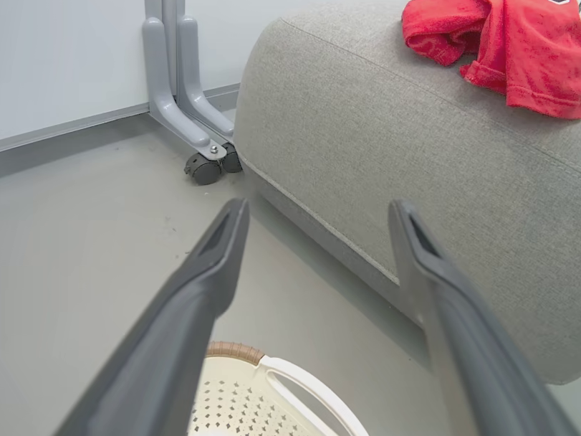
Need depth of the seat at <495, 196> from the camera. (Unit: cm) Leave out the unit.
31.3

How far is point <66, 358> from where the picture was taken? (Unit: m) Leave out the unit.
0.416

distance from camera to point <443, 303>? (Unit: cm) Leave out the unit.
7.3

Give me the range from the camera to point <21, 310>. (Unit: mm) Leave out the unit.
443

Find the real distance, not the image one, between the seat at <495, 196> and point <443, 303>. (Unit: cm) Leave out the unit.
28.9

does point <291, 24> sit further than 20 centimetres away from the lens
yes

